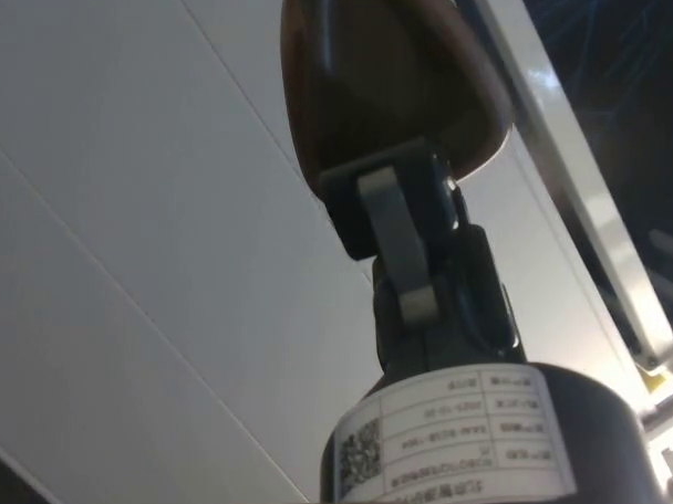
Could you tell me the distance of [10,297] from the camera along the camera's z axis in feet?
4.09

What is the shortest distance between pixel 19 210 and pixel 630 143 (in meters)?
2.49

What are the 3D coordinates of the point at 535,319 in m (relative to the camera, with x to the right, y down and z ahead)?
(0.446, 0.153, 1.512)

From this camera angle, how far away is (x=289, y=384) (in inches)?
56.20

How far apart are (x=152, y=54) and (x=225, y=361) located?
609 mm

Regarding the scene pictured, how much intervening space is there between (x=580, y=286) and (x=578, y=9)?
1577mm

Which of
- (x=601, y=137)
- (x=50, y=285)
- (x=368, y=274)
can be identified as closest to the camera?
(x=50, y=285)

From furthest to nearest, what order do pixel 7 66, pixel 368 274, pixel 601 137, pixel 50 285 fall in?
pixel 601 137, pixel 368 274, pixel 50 285, pixel 7 66

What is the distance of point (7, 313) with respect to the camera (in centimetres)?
125.5

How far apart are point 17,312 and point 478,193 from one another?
36.43 inches

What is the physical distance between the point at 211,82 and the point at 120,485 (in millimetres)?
851

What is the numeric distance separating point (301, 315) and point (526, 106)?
2.986 feet

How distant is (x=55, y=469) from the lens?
1.37m

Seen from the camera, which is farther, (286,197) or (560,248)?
(560,248)

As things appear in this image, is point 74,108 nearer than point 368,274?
Yes

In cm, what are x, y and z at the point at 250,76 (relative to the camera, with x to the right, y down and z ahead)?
(-15.4, -31.5, 122.0)

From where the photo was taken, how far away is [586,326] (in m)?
1.54

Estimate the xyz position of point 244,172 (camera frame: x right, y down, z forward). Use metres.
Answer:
(-0.174, -0.149, 1.271)

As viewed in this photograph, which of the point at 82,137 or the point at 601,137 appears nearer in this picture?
the point at 82,137

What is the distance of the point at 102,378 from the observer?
4.371ft

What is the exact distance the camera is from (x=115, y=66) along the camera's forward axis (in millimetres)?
1168

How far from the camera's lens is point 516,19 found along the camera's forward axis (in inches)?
67.58

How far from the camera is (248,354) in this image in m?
1.39
